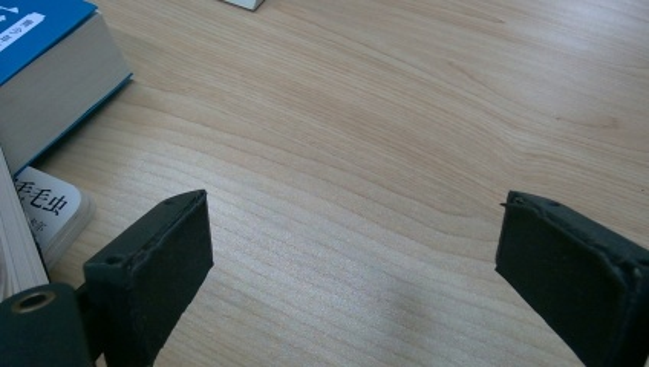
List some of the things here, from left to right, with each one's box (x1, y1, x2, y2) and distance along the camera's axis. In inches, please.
1. thick blue book: [0, 0, 132, 174], 5.4 in
2. white paperback book: [15, 167, 95, 269], 5.2 in

